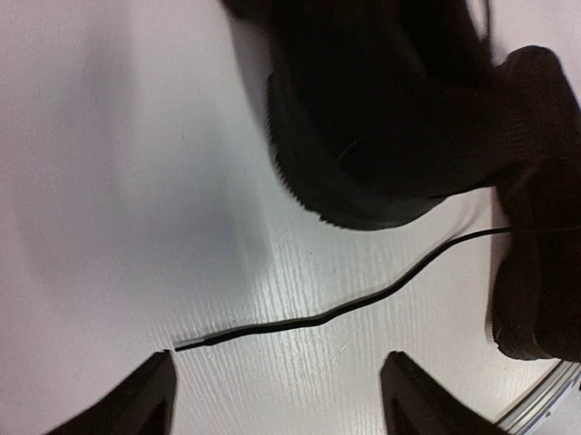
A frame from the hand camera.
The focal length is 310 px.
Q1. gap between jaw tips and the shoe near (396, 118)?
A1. 9.0 cm

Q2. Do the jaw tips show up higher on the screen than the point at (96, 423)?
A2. yes

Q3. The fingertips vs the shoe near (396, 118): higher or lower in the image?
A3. lower

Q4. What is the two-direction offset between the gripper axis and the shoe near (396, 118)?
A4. 3.6 cm to the right / 7.5 cm up

